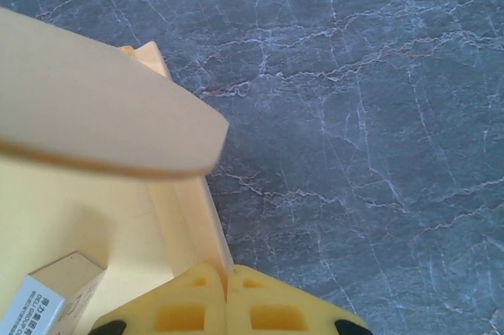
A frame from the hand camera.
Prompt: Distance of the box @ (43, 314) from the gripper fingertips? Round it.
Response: The box @ (43, 314) sits 0.06 m from the gripper's fingertips.

